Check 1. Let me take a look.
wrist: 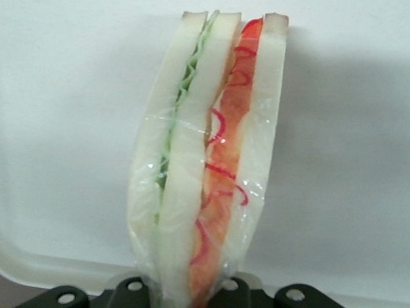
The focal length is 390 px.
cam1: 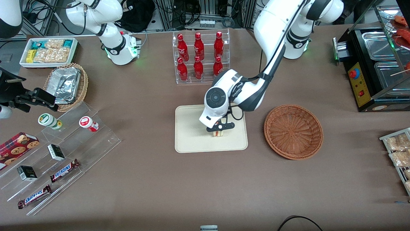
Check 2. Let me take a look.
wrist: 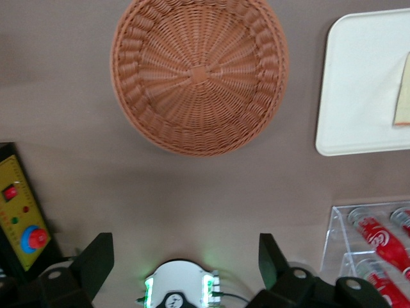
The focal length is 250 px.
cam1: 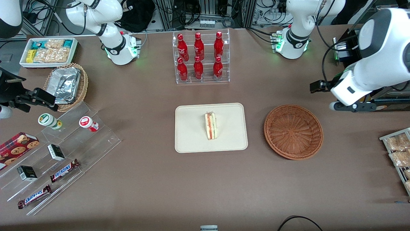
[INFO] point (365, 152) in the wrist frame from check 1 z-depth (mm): 220
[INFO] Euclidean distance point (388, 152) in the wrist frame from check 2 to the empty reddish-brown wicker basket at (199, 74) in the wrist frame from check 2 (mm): 444
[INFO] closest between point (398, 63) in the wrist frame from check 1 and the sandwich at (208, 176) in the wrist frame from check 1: sandwich at (208, 176) in the wrist frame from check 1
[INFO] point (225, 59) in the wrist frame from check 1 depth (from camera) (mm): 152
